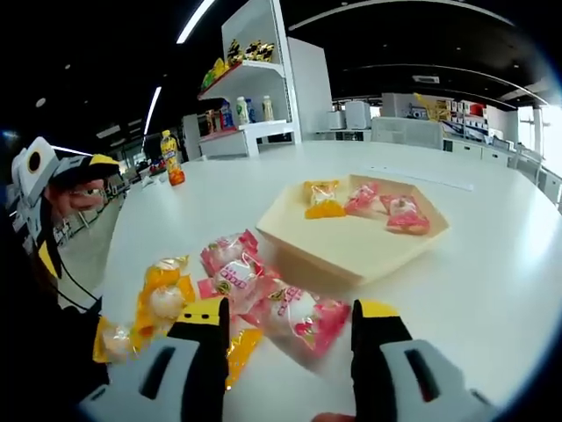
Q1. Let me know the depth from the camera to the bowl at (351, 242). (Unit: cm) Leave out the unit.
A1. 18.4

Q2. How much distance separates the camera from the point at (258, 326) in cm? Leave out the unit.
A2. 10.6

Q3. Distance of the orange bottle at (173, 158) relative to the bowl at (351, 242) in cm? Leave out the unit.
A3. 67.2

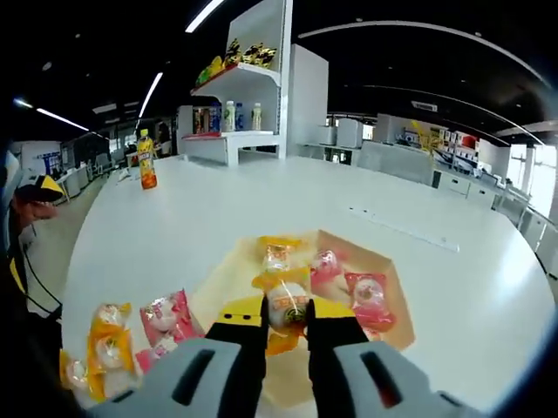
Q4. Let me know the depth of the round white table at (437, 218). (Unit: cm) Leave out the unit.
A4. 37.2

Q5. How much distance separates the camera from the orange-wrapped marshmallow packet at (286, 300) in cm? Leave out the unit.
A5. 10.2

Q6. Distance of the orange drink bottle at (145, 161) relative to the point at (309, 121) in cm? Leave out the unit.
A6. 278.3

